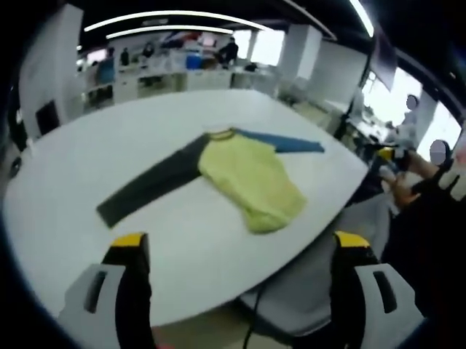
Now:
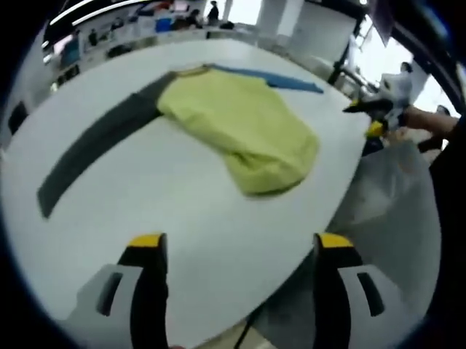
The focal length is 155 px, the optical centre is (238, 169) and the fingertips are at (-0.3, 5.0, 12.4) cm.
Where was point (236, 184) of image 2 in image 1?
[244, 226]
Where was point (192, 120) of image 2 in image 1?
[221, 183]
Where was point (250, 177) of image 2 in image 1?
[252, 223]
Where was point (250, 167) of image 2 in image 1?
[253, 217]
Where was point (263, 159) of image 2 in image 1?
[261, 213]
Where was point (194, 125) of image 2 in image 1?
[222, 187]
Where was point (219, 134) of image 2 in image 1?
[238, 195]
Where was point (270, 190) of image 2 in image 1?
[263, 231]
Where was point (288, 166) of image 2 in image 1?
[276, 218]
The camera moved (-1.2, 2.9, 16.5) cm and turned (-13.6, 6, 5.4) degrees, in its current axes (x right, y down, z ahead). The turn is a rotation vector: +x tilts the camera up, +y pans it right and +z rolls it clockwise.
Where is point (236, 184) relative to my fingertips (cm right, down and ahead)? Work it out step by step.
In image 1: (244, 226)
Lens distortion: small
With the camera's turn undone = (244, 226) rotated by (13.6, -6, -5.4) degrees = (231, 187)
Parallax in x = 231 − 236 = -5 px, too small to triangulate
Depth ≈ 19.8 cm
Right of the camera = (x − centre x) × depth ÷ focal length = (236 − 238) × 19.8 ÷ 155 = -0.3 cm
Down from the camera = (y − centre y) × depth ÷ focal length = (184 − 169) × 19.8 ÷ 155 = 1.9 cm
Offset = (right, down, depth) − fingertips = (-0.3, 1.9, 19.8) − (-0.3, 5.0, 12.4) = (0.0, -3.1, 7.4) cm
Is that point where the fingertips would close? no
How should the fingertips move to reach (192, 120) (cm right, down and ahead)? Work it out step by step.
In image 1: (221, 183)
Lens distortion: too large to triangulate
Depth ≈ 24.4 cm
Right of the camera ≈ -7.8 cm
Down from the camera ≈ -8.3 cm
Offset = (right, down, depth) − fingertips = (-7.8, -8.3, 24.4) − (-0.3, 5.0, 12.4) = (-7.5, -13.3, 12.0) cm
Is that point where the fingertips would close? no
